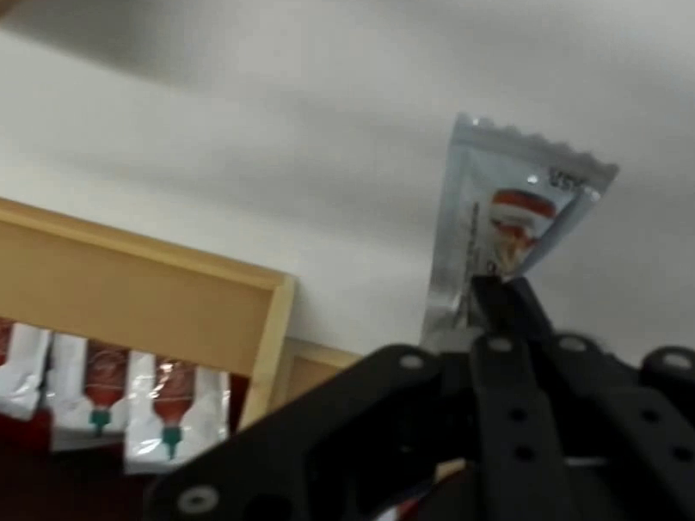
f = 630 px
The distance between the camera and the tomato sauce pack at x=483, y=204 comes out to 5.7 inches.
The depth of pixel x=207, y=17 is 7.4 inches.
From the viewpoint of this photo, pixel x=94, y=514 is 12.7 inches away.
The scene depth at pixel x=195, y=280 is 9.9 inches.
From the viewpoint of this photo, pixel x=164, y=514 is 3.3 inches away.
